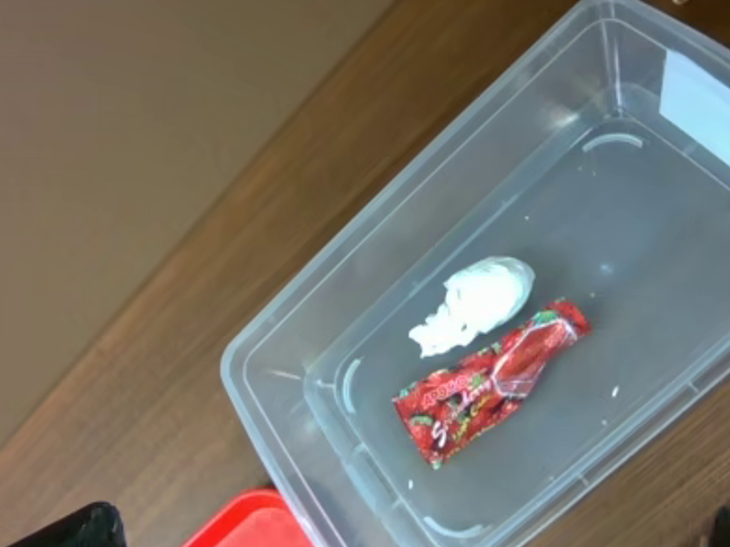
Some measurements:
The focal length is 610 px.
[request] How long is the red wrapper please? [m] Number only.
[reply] 0.134
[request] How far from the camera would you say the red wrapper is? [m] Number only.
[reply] 0.394
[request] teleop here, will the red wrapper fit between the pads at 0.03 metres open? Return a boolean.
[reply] False
